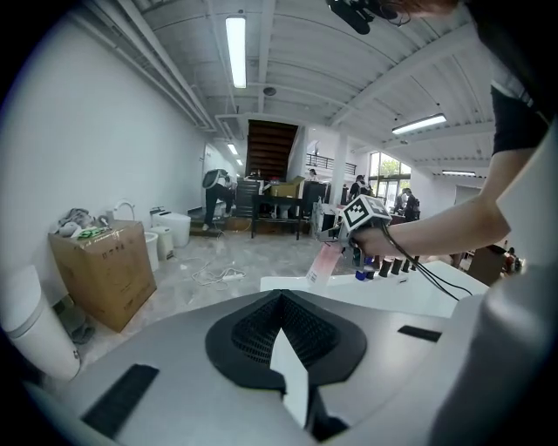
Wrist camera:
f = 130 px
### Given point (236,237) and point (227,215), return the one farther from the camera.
Point (227,215) lies farther out.

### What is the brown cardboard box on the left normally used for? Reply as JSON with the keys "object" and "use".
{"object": "cardboard box", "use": "storing, packing or shipping things"}

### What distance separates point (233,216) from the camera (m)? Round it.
Approximately 2.9 m.

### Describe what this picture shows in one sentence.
A wide fisheye view of a bright, white-walled workspace where an arm reaches in from the right by a cube with a black-and-white marker, with a cardboard box on the left, white tables in front and people and stairs in the background.

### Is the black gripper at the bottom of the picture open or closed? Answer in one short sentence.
It isn't clear from this view whether the gripper is open or closed.

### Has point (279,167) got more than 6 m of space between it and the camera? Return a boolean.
False

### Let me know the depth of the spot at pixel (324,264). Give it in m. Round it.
About 0.4 m.

